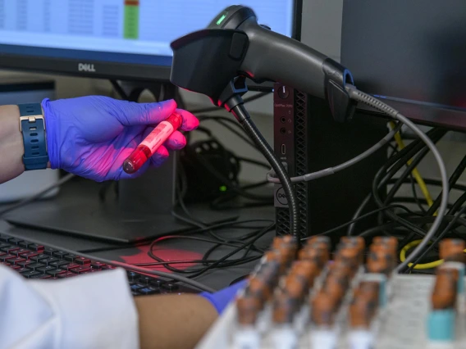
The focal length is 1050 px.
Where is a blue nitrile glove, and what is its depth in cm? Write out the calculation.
Pixel: (106, 133)
Edges: (47, 138), (198, 124)
Apparent size = sqrt((198 - 47)**2 + (138 - 124)**2) = 152 px
Actual size ~ 17.0 cm
Depth = focal length * actual size / apparent size = 1050 * 17.0 / 152 = 117.4 cm
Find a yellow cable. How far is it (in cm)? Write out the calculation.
Pixel: (427, 200)
Edges: (391, 121), (424, 267)
Apparent size = sqrt((424 - 391)**2 + (267 - 121)**2) = 150 px
Actual size ~ 17.3 cm
Depth = focal length * actual size / apparent size = 1050 * 17.3 / 150 = 121.1 cm
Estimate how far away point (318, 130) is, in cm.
110.0
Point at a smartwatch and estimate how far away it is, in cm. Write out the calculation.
Pixel: (33, 136)
Edges: (30, 103), (37, 169)
Apparent size = sqrt((37 - 30)**2 + (169 - 103)**2) = 66 px
Actual size ~ 7.4 cm
Depth = focal length * actual size / apparent size = 1050 * 7.4 / 66 = 117.7 cm
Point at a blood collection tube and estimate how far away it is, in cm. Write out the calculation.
Pixel: (152, 143)
Edges: (125, 171), (180, 115)
Apparent size = sqrt((180 - 125)**2 + (171 - 115)**2) = 78 px
Actual size ~ 8.3 cm
Depth = focal length * actual size / apparent size = 1050 * 8.3 / 78 = 111.7 cm
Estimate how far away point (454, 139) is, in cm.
123.4
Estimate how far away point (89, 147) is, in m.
1.193
